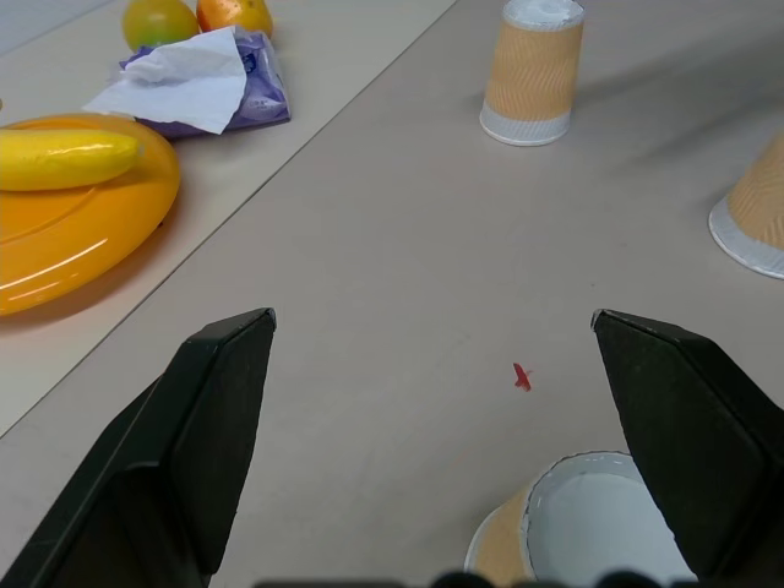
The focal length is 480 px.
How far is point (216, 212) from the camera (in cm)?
33.5
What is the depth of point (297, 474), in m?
0.217
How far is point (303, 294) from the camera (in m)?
0.284
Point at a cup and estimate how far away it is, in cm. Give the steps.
Pixel: (529, 94)
Edge pixels: (493, 64), (576, 78)
Apparent size = sqrt((576 - 493)^2 + (78 - 64)^2) = 84 px
Physical size ≈ 5.9 cm
Distance = focal length * physical size / apparent size = 480 * 5.9 / 84 = 33.7 cm
